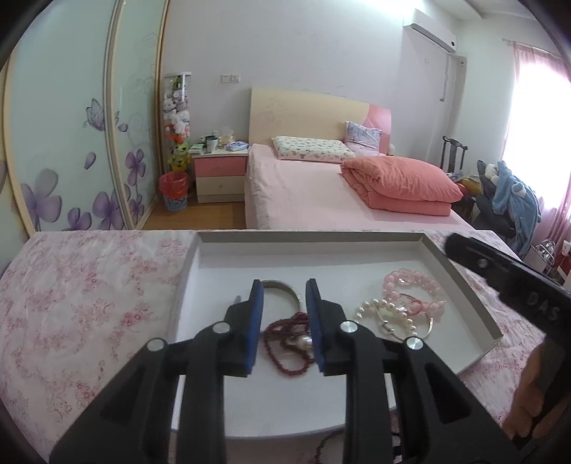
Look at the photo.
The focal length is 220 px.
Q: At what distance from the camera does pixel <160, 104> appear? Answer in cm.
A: It's about 149 cm away.
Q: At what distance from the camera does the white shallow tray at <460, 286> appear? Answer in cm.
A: It's about 21 cm away.
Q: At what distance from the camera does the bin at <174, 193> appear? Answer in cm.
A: It's about 160 cm away.
